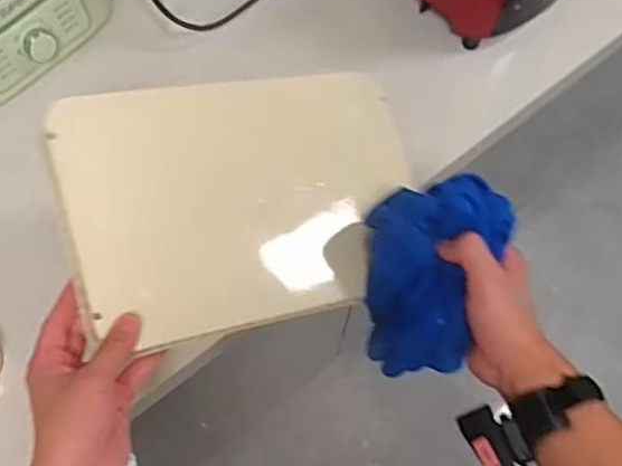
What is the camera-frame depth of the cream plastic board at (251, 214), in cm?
58.7
